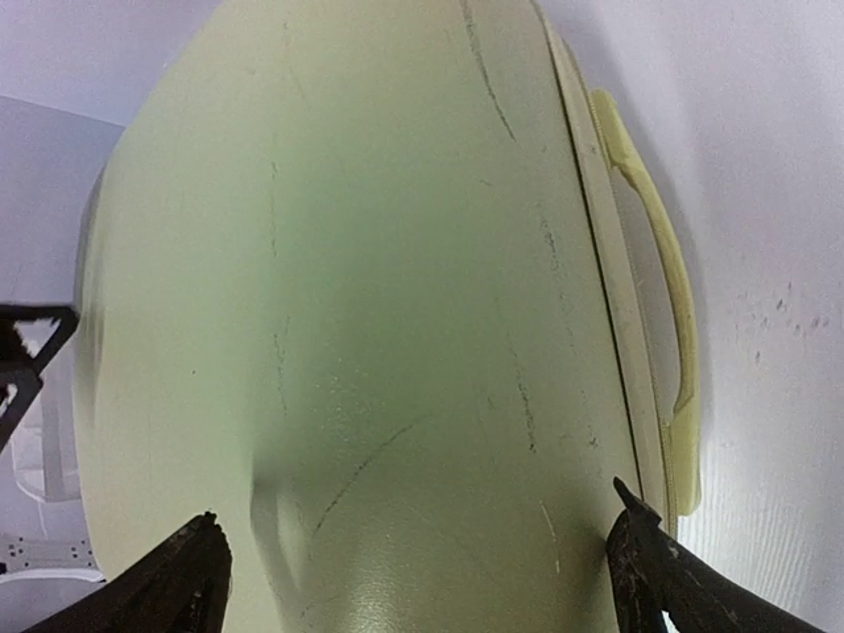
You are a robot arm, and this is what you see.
Q: Work out how far left or right the shell located at x=369, y=290 is from the claw.
A: left: 0.9 centimetres
Q: how far do I still have to push forward to be even with the shell located at x=369, y=290
A: roughly 2.4 centimetres
